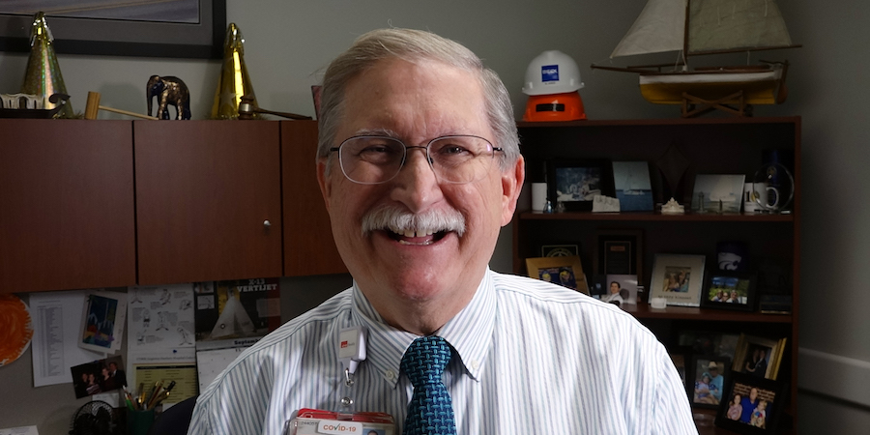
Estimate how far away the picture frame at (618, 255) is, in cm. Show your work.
Edge pixels: (595, 250), (643, 250)
Actual size ≈ 18.3 cm
Size in pixels = 643 - 595 = 48 px
Focal length ≈ 730 px
Distance = focal length · actual size / size in pixels = 730 · 18.3 / 48 = 278.3 cm
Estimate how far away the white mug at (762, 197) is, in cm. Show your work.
Edge pixels: (743, 197), (780, 197)
Actual size ≈ 12.3 cm
Size in pixels = 780 - 743 = 37 px
Distance = focal length · actual size / size in pixels = 730 · 12.3 / 37 = 242.7 cm
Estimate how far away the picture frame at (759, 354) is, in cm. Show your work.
Edge pixels: (735, 348), (782, 359)
Actual size ≈ 16.1 cm
Size in pixels = √((782 - 735)² + (359 - 348)²) = 48 px
Distance = focal length · actual size / size in pixels = 730 · 16.1 / 48 = 244.9 cm
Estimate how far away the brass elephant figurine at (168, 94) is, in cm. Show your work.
Edge pixels: (146, 97), (190, 97)
Actual size ≈ 13.8 cm
Size in pixels = 190 - 146 = 44 px
Distance = focal length · actual size / size in pixels = 730 · 13.8 / 44 = 229.0 cm
